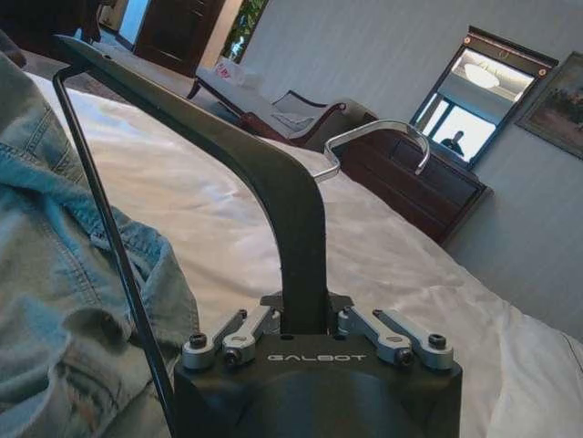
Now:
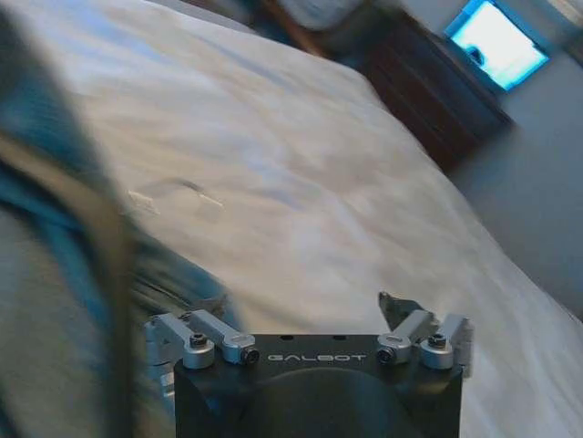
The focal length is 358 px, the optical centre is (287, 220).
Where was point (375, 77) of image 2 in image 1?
[357, 170]
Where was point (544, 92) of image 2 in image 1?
[511, 161]
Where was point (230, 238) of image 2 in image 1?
[186, 234]
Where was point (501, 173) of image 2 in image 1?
[496, 238]
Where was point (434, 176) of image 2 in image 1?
[401, 225]
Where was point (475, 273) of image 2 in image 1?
[446, 294]
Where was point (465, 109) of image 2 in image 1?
[442, 183]
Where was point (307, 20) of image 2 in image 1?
[291, 134]
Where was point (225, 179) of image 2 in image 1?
[188, 203]
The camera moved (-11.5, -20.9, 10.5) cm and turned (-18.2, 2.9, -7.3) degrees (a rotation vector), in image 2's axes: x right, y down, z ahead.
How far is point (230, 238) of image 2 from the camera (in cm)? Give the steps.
In image 1: (186, 234)
Lens distortion: small
Corrected for the turn = (186, 234) rotated by (18.2, -2.9, 7.3) degrees = (167, 102)
Parallax in y = 102 − 238 = -136 px
Pixels from centre = 102 − 220 = -118 px
Depth = (focal length × move down − pixels from centre × move ahead) / parallax = (358 × (-20.9) − (-118) × 10.5) / (-136) = (-7482.2 − (-1239)) / (-136) = -6243.2 / (-136) = 45.9 cm
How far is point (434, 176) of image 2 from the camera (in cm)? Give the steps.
In image 1: (401, 225)
Lens distortion: small
Corrected for the turn = (401, 225) rotated by (18.2, -2.9, 7.3) degrees = (391, 123)
Parallax in y = 123 − 176 = -53 px
Pixels from centre = 123 − 220 = -97 px
Depth = (focal length × move down − pixels from centre × move ahead) / parallax = (358 × (-20.9) − (-97) × 10.5) / (-53) = (-7482.2 − (-1018.5)) / (-53) = -6463.7 / (-53) = 122.0 cm
